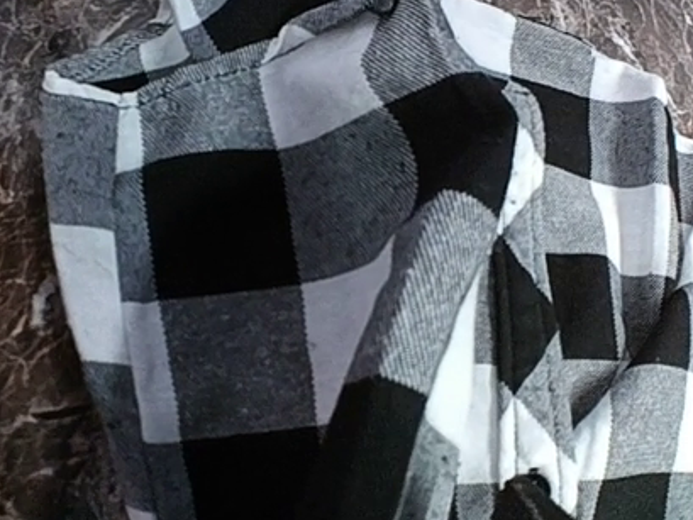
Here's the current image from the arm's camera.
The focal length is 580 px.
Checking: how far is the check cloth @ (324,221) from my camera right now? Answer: 0.157m
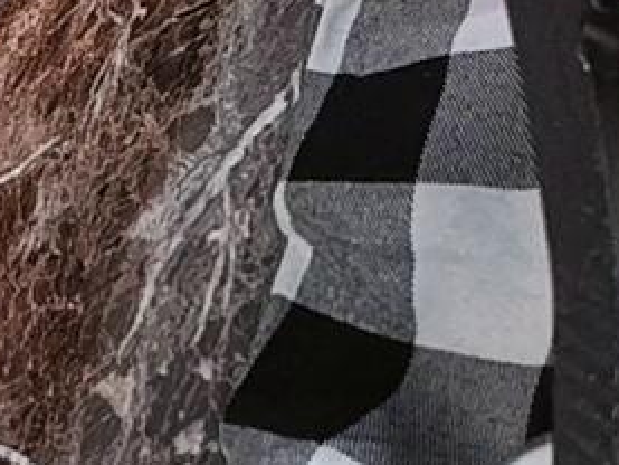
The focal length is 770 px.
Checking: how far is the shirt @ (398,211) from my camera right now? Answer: 0.184m
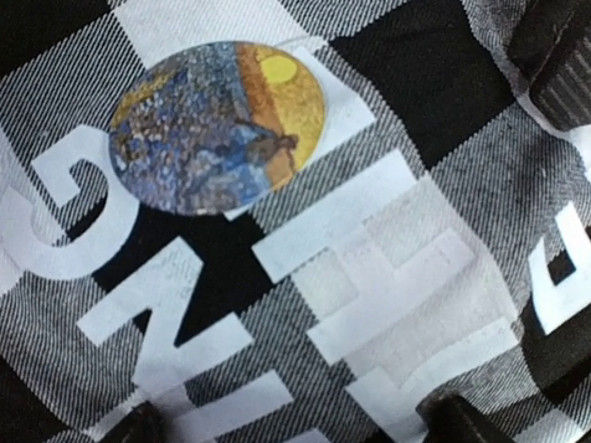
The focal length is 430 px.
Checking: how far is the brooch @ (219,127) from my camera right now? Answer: 0.089m
